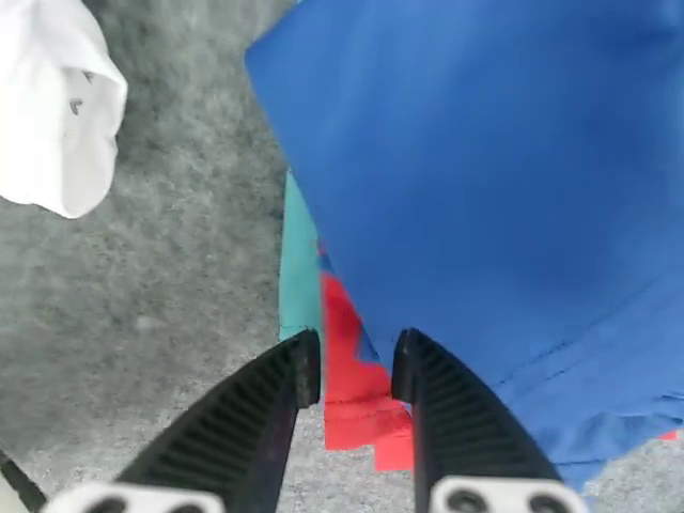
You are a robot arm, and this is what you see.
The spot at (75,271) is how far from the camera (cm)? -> approximately 18.9 cm
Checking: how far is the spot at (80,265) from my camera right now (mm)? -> approximately 189 mm
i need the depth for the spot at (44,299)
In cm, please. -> approximately 19.1 cm
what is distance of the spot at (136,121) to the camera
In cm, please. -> approximately 17.2 cm
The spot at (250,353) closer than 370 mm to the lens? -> yes
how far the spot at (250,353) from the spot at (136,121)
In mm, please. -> approximately 105 mm
